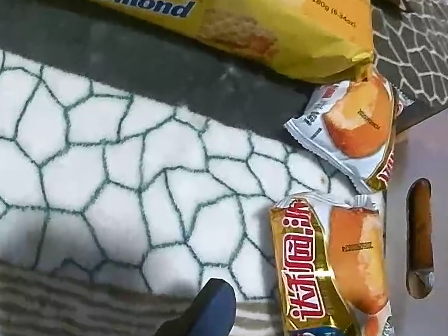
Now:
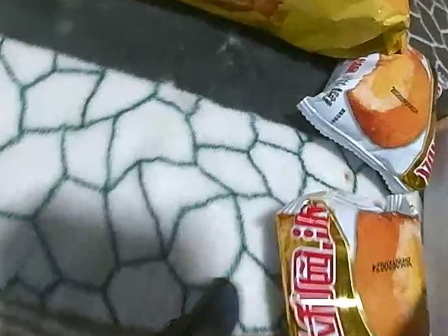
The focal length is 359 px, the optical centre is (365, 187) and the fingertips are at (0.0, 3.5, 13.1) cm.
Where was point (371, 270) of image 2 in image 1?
[341, 250]
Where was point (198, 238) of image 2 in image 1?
[211, 227]
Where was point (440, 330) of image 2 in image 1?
[398, 301]
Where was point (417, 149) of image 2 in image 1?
[379, 158]
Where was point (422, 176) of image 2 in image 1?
[382, 180]
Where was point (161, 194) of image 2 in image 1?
[182, 194]
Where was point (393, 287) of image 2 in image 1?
[358, 263]
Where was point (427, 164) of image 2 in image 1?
[387, 170]
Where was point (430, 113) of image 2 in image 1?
[390, 129]
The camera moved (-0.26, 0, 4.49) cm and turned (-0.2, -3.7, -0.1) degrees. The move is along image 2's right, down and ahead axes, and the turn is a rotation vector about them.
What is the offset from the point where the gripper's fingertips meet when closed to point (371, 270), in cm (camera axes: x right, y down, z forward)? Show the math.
Match in image 1: (341, 250)
Lens distortion: small
Without the rotation = (341, 250) rotated by (0.2, 3.7, 0.1) degrees = (364, 249)
Shift in y = 249 - 270 = -21 px
Pixels from centre = 249 - 187 = 62 px
Depth = (focal length * move down - pixels from centre * move ahead) / shift = (359 * 0 - 62 * 4.49) / (-21) = (0 - 278.38) / (-21) = -278.38 / (-21) = 13.3 cm
Right of the camera = (x - centre x) * depth / focal length = (371 - 365) * 13.3 / 359 = 0.2 cm
Down from the camera = (y - centre y) * depth / focal length = (270 - 187) * 13.3 / 359 = 3.1 cm
Offset = (right, down, depth) - fingertips = (0.2, 3.1, 13.3) - (0.0, 3.5, 13.1) = (0.2, -0.4, 0.2) cm
Between the fingers? yes
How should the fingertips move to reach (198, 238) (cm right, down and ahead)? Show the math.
Match in image 1: (211, 227)
Lens distortion: significant, but it mostly cancels in the depth
Without the rotation = (211, 227) rotated by (0.2, 3.7, 0.1) degrees = (238, 225)
Shift in x = 238 - 198 = 40 px
Pixels from centre = 238 - 365 = -127 px
Depth = (focal length * move right - pixels from centre * move ahead) / shift = (359 * (-0.26) - (-127) * 4.49) / 40 = (-93.34 - (-570.23)) / 40 = 476.89 / 40 = 11.9 cm
Right of the camera ~ -6.1 cm
Down from the camera ~ 1.8 cm
Offset = (right, down, depth) - fingertips = (-6.1, 1.8, 11.9) - (0.0, 3.5, 13.1) = (-6.1, -1.7, -1.2) cm
Between the fingers? no
